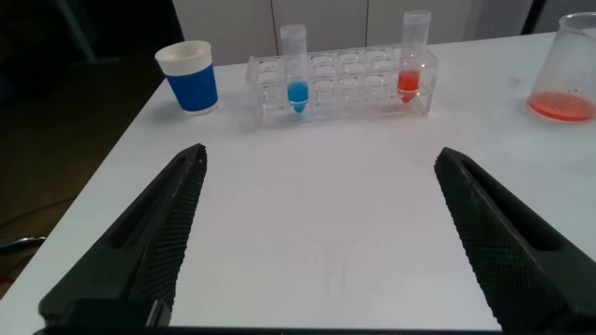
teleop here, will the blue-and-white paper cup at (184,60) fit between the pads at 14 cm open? Yes
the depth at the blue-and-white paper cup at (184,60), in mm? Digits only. 401
